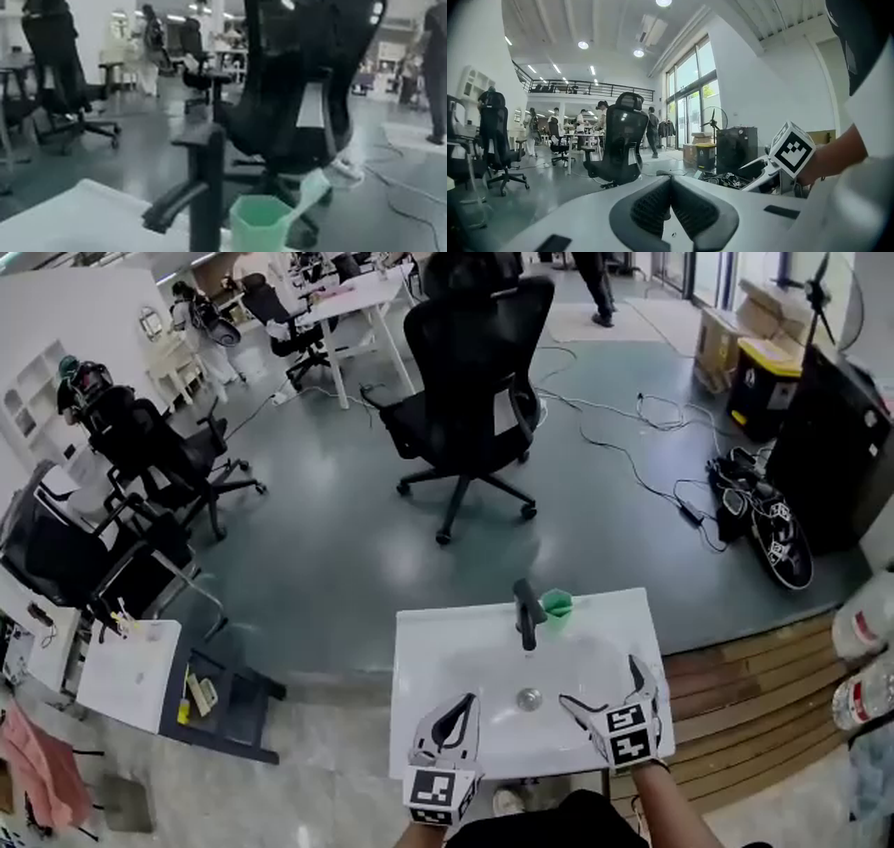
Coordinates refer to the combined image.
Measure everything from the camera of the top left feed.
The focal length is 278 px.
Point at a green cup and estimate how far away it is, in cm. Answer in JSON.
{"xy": [258, 238], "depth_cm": 27.8}
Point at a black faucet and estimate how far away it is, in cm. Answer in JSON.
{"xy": [201, 199], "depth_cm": 30.4}
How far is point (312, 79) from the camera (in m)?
0.919
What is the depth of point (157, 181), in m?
1.692
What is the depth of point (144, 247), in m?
0.374
